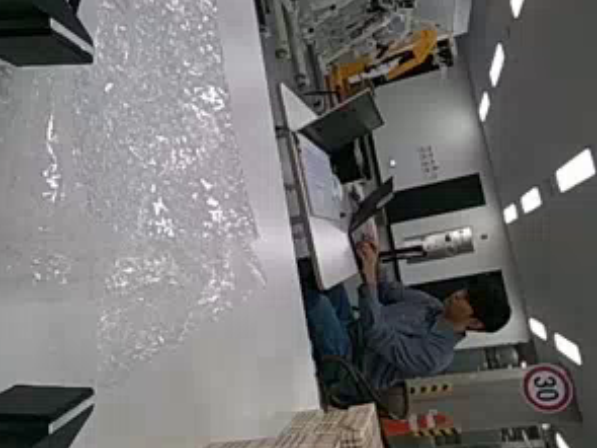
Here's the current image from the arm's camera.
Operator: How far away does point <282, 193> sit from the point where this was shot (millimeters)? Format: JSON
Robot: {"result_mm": 660}
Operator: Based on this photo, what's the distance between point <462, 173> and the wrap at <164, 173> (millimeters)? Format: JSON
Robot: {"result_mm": 7442}
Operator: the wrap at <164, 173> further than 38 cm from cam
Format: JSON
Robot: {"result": false}
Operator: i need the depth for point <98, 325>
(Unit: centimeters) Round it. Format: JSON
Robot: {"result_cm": 26}
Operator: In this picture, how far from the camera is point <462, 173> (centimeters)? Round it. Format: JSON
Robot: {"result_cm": 716}
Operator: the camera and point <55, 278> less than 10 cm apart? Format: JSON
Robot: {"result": false}
